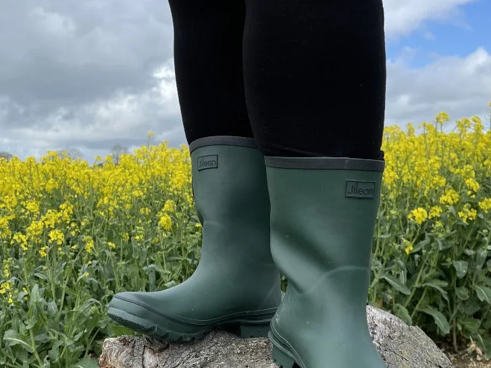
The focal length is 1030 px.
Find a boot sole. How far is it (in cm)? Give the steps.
Pixel: (184, 334)
Edge pixels: (107, 314), (267, 332)
Size in the image = √((267 − 107)² + (332 − 314)²) = 161 px
True size ≈ 21.6 cm
Depth = focal length × true size / size in the image = 1030 × 21.6 / 161 = 138.2 cm
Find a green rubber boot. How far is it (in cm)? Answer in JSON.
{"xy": [333, 294], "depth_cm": 116.6}
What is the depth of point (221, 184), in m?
1.350
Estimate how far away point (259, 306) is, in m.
1.424
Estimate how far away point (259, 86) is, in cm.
111.4
